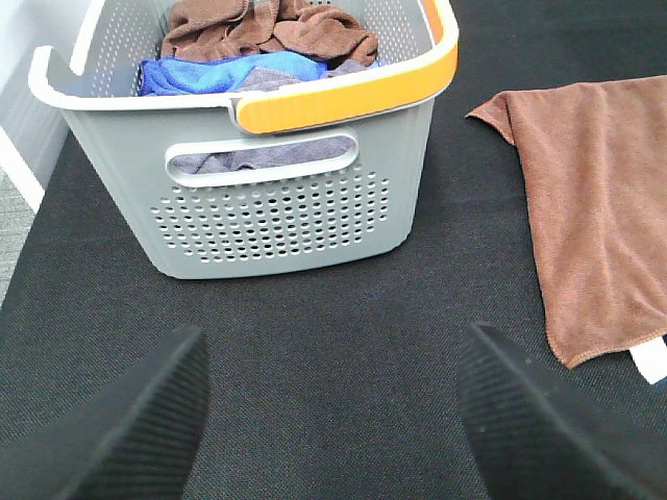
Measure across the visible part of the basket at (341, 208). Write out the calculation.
Real size ≈ 21.7 cm
Edge pixels: (78, 139), (425, 139)
Size in pixels = 425 − 78 = 347 px
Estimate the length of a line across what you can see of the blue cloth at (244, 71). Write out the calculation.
Real size ≈ 18.5 cm
Edge pixels: (142, 77), (326, 68)
Size in pixels = √((326 − 142)² + (77 − 68)²) = 184 px
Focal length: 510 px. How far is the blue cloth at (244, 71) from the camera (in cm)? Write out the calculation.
Depth = focal length × real size / size in pixels = 510 × 18.5 / 184 = 51.3 cm
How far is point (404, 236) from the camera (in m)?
0.438
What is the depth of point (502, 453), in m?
0.097
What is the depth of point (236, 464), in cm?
33.9
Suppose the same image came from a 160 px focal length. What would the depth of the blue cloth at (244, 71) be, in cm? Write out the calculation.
Depth = focal length × real size / size in pixels = 160 × 18.5 / 184 = 16.1 cm
